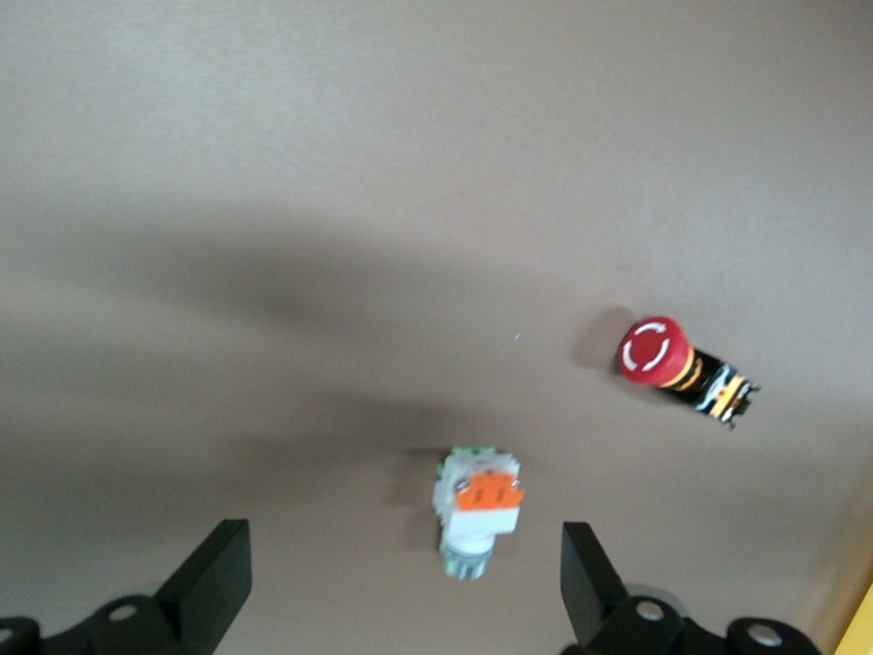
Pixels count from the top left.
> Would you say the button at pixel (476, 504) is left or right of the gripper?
Right
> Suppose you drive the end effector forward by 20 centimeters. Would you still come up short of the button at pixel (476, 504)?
No
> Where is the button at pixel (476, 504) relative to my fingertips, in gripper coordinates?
Right 2.8 centimeters, then down 3.0 centimeters, then forward 9.3 centimeters
